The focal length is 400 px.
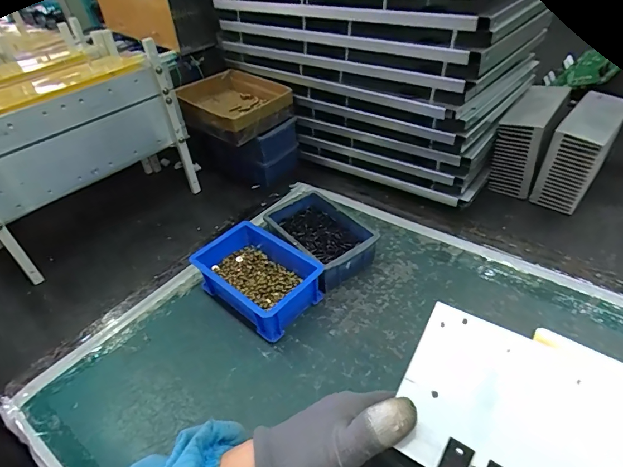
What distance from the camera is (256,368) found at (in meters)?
0.43

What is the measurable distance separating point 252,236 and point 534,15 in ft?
1.58

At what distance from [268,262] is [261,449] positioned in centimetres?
27.6

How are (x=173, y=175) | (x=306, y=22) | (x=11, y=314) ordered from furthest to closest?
(x=173, y=175), (x=306, y=22), (x=11, y=314)

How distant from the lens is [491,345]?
10.27 inches

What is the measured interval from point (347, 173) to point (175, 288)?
0.35m

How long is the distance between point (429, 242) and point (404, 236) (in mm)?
37

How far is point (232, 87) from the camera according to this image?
0.76m

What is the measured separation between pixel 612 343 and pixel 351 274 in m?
0.29

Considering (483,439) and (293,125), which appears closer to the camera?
(483,439)

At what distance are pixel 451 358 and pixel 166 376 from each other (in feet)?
1.03

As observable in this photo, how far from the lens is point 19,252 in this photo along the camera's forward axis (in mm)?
527

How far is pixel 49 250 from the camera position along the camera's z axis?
1.997 ft

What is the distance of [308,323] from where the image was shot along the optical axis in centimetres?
46.9

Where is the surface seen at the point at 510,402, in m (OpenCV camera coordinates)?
(0.123, 0.105, 0.245)

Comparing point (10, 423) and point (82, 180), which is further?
point (82, 180)

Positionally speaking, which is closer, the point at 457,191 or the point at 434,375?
the point at 434,375

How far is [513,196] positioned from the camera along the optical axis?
0.64m

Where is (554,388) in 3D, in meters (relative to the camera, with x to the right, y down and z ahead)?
(0.147, 0.094, 0.240)

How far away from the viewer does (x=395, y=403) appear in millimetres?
244

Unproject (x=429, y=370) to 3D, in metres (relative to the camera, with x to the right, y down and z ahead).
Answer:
(0.079, 0.091, 0.264)

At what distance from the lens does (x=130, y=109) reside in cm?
58.1

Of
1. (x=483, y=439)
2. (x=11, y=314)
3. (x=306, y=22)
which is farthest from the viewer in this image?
(x=306, y=22)
